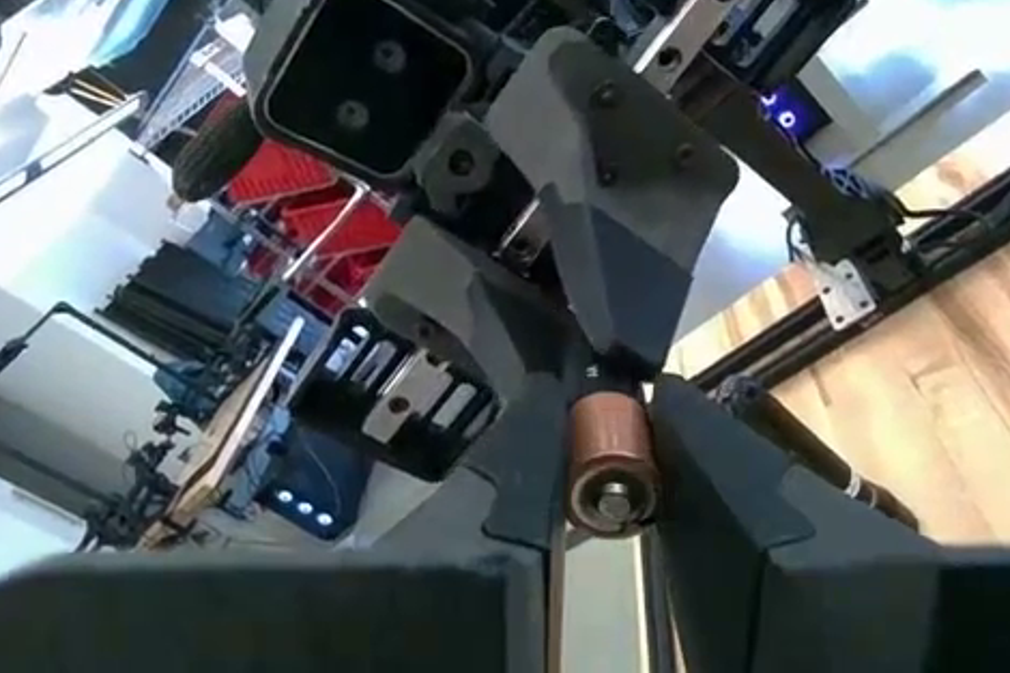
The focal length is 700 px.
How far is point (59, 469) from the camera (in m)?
3.79
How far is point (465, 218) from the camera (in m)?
0.20
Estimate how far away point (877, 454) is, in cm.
71.8
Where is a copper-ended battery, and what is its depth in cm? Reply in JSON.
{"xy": [615, 482], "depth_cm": 8.5}
